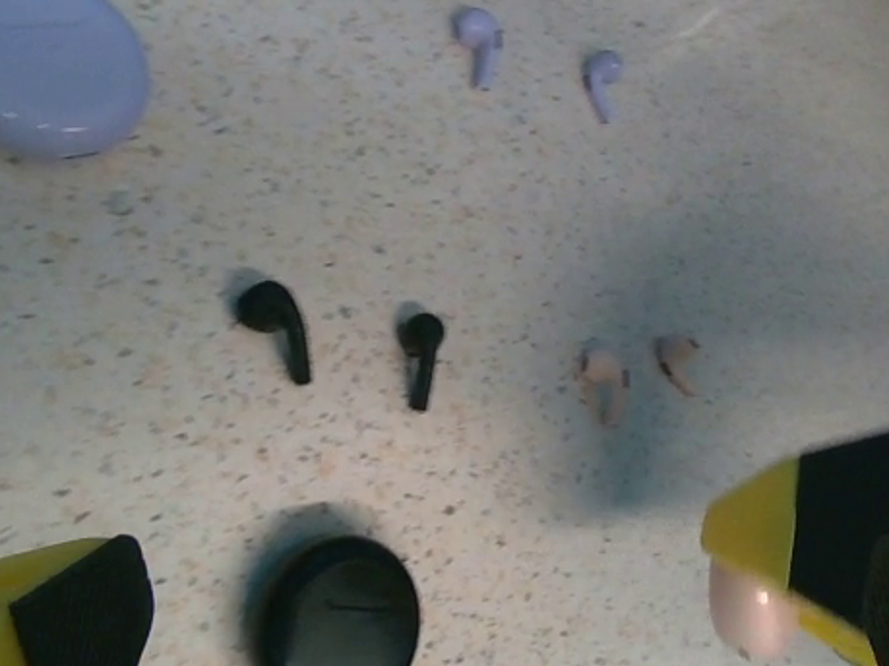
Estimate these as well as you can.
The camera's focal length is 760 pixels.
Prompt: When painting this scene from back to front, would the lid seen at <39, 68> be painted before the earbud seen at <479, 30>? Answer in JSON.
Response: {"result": "no"}

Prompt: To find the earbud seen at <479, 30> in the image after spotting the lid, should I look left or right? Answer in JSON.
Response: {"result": "right"}

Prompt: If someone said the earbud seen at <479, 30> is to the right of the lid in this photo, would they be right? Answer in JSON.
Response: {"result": "yes"}

